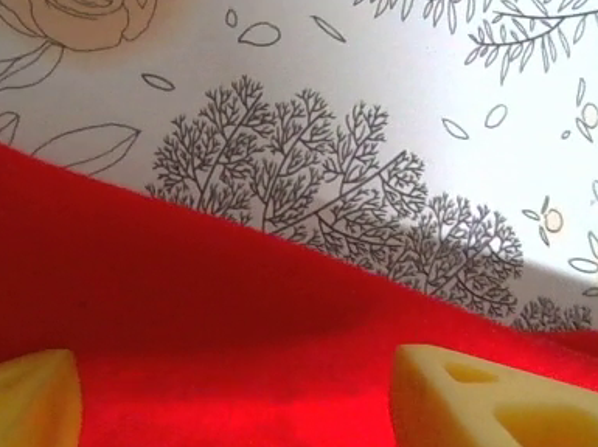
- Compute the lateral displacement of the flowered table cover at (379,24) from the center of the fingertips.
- right: 1.2 inches
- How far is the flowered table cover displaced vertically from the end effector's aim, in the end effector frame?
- up: 1.6 inches
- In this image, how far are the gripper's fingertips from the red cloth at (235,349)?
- 0.4 inches
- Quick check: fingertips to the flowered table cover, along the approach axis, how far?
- 2.2 inches
